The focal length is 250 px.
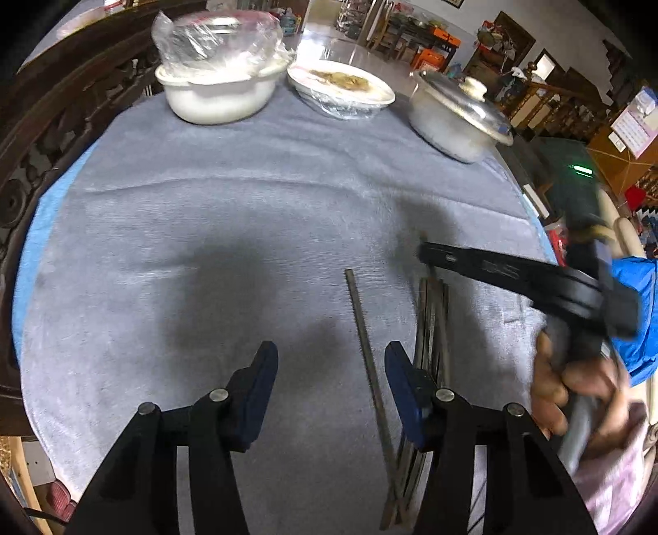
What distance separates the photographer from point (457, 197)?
320mm

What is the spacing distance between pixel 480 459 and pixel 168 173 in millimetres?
452

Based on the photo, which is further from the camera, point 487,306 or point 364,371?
point 487,306

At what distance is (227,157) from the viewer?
0.798 ft

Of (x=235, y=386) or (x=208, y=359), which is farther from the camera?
(x=208, y=359)

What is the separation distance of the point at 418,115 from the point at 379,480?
1.619 ft

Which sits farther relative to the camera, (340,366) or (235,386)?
(340,366)

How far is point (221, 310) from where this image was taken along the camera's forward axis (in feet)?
0.599

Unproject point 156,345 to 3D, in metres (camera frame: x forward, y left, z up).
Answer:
(0.157, 0.133, -0.049)

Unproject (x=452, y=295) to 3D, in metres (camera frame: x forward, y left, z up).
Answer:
(0.245, -0.131, -0.014)

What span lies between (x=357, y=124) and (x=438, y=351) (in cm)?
33.1

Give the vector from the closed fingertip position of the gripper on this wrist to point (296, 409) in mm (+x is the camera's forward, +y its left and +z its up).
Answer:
(37, 23, -58)

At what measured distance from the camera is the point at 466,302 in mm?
247

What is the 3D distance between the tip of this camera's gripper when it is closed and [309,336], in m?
0.064

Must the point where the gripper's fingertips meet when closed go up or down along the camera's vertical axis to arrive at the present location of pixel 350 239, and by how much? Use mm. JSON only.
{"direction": "up", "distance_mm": 76}

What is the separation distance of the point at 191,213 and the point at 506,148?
3.078 m

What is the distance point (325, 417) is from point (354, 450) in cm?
3.8

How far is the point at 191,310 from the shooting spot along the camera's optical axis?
175 mm

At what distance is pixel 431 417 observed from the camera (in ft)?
0.222

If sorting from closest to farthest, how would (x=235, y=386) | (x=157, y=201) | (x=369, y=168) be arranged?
(x=235, y=386) → (x=157, y=201) → (x=369, y=168)

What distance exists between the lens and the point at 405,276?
0.778 feet

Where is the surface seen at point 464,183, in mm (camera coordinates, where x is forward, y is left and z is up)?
(344, -220, 160)

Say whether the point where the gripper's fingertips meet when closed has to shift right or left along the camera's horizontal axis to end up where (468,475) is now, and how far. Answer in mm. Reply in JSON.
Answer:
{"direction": "right", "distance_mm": 34}

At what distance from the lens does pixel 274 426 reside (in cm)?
15.9

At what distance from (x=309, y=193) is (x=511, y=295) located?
287 millimetres

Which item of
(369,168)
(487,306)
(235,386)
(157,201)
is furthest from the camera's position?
(369,168)

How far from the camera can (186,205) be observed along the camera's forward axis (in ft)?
0.682
